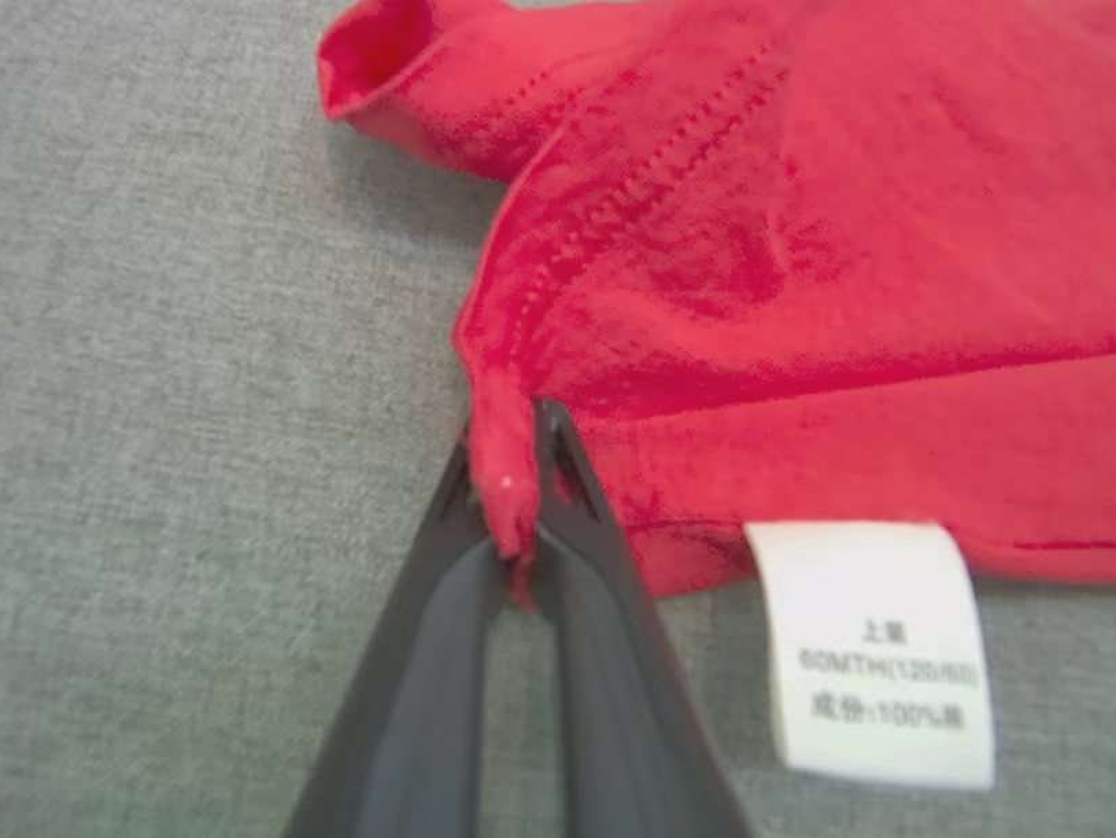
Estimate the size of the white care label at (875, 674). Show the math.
Physical span ≈ 3.2 cm
Edges: (856, 521), (890, 785)
Apparent span = √((890 - 856)² + (785 - 521)²) = 266 px
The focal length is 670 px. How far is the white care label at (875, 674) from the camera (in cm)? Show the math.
Distance = focal length × physical span / apparent span = 670 × 3.2 / 266 = 8.1 cm
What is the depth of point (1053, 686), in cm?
10.2
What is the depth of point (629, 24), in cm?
10.7
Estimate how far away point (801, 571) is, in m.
0.083
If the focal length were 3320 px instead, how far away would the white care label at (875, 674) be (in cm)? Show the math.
Distance = focal length × physical span / apparent span = 3320 × 3.2 / 266 = 39.9 cm
